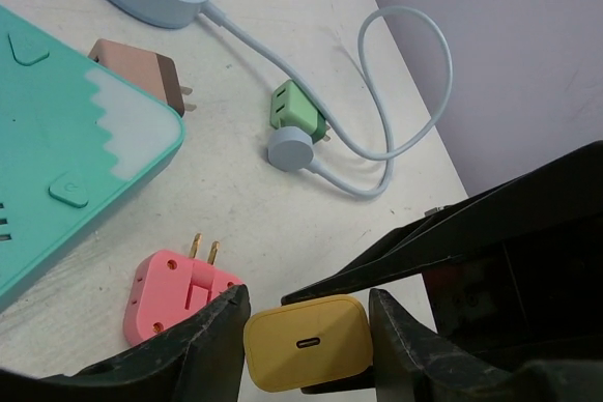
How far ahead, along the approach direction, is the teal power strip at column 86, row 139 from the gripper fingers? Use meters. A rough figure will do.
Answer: 0.07 metres
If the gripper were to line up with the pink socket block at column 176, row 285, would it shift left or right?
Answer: Left
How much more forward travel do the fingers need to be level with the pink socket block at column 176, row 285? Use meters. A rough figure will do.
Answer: 0.04 metres
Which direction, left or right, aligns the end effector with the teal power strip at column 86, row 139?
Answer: Left
